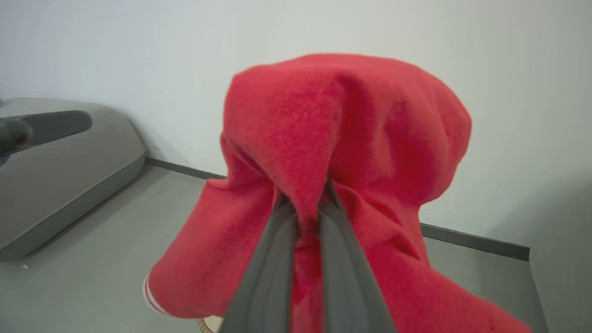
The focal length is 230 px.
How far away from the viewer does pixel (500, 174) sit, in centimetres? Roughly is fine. It's about 41 centimetres away.
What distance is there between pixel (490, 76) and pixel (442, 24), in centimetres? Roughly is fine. roughly 11 centimetres
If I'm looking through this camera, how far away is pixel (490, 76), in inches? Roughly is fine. Pixel (490, 76) sits about 13 inches away.
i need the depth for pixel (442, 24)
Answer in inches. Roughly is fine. Roughly 13 inches.
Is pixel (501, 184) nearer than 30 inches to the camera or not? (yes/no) Yes.
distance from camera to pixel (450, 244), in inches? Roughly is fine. 21 inches or so.
